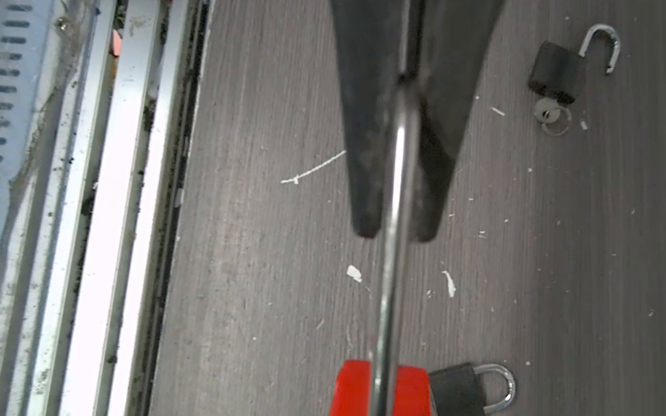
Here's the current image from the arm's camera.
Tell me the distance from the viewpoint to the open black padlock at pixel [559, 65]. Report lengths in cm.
About 27.8 centimetres.
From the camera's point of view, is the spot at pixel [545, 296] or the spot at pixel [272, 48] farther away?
It would be the spot at pixel [272, 48].
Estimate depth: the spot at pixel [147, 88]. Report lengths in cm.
It's roughly 31.8 centimetres from the lens.
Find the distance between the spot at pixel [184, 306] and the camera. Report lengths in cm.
The spot at pixel [184, 306] sits about 28.4 centimetres away.
